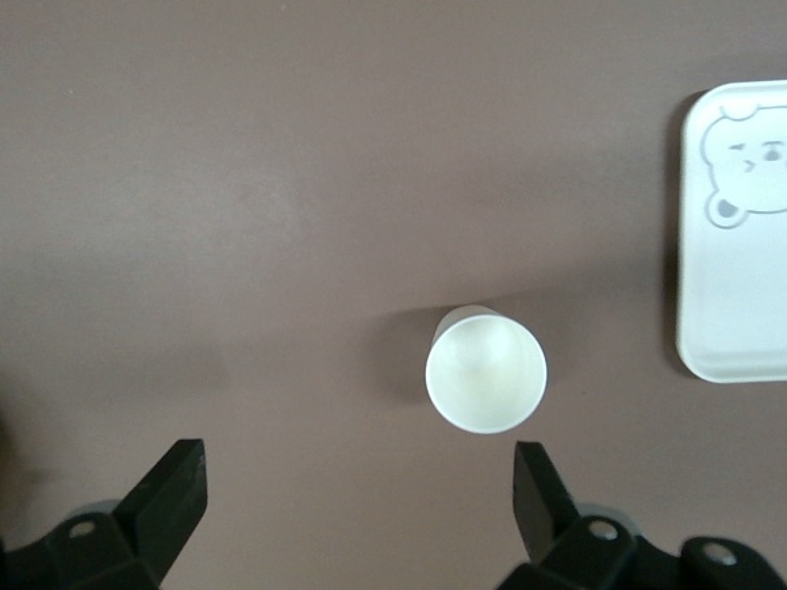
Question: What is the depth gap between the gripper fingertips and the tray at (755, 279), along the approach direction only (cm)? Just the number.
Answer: 23.7

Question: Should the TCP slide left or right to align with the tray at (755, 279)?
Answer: right

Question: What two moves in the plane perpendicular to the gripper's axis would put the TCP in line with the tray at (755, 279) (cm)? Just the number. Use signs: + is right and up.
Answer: [28.7, 3.5]

